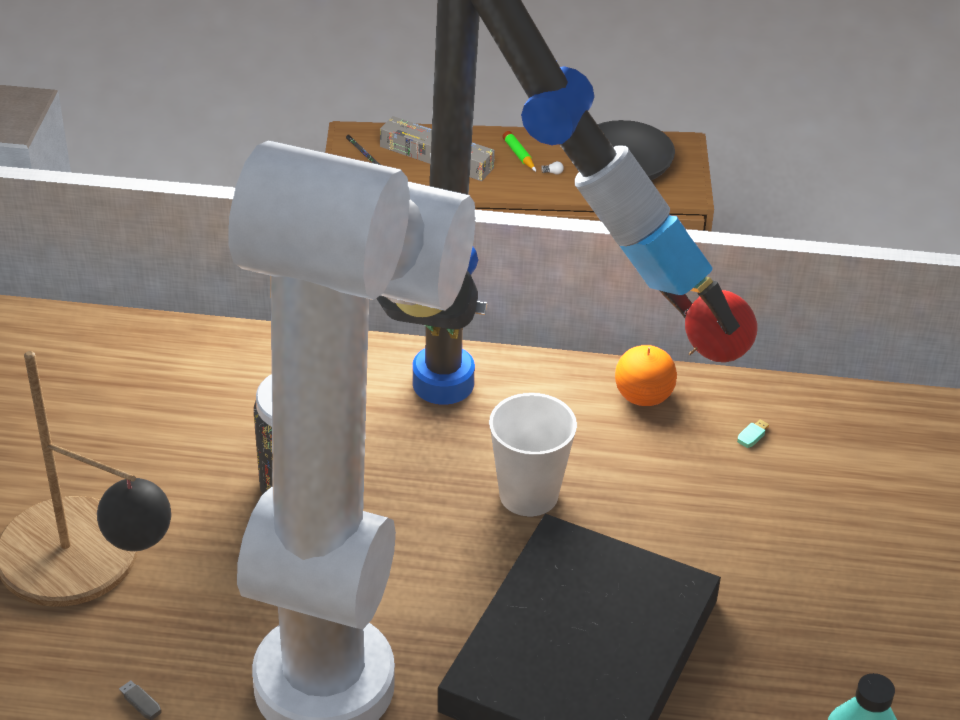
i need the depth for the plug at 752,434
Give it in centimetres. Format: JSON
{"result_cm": 199}
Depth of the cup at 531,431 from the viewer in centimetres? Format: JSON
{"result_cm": 192}
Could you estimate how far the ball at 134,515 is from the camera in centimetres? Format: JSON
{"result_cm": 165}
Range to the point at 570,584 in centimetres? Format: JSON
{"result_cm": 179}
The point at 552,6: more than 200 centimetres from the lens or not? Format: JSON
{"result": true}
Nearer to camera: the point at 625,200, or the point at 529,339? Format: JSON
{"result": "point at 625,200"}
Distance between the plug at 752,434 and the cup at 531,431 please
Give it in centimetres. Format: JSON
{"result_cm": 25}
